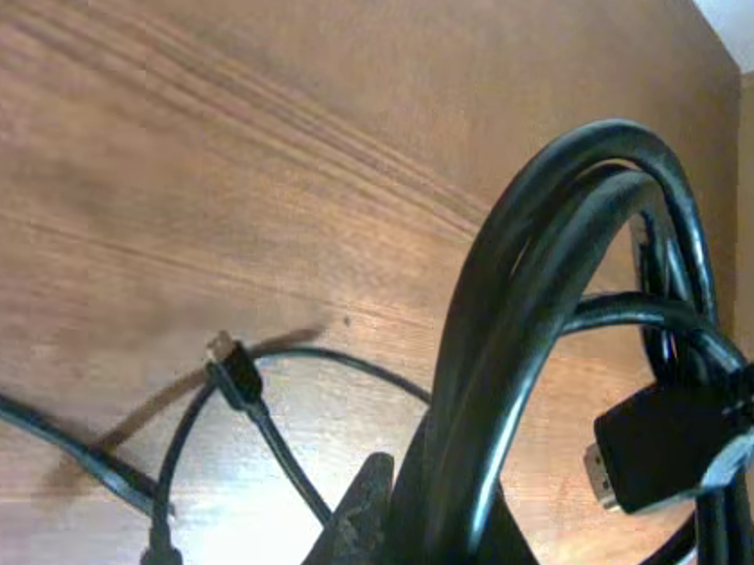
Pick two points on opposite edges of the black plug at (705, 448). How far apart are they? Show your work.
Real size ≈ 2.1 cm
Edges: (687, 386), (717, 486)
Size in pixels = sqrt((717 - 687)^2 + (486 - 386)^2) = 104 px
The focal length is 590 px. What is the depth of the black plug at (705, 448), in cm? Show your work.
Depth = focal length * real size / size in pixels = 590 * 2.1 / 104 = 11.9 cm
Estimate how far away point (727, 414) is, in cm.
11.8
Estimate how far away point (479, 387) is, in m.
0.076
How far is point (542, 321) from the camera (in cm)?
7.6
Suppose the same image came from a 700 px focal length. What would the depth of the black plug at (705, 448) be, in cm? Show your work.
Depth = focal length * real size / size in pixels = 700 * 2.1 / 104 = 14.1 cm
